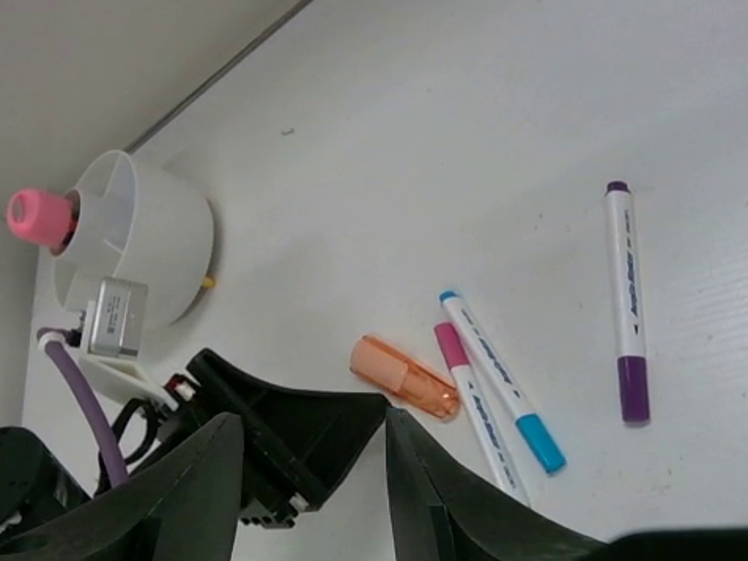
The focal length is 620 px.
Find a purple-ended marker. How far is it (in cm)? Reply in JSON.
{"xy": [632, 347], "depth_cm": 29.9}
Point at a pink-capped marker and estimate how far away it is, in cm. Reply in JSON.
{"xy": [484, 424], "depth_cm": 34.6}
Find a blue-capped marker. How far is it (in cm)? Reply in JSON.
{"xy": [501, 382], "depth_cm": 34.5}
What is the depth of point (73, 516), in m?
0.087
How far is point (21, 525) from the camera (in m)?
0.231
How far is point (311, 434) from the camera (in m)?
0.338
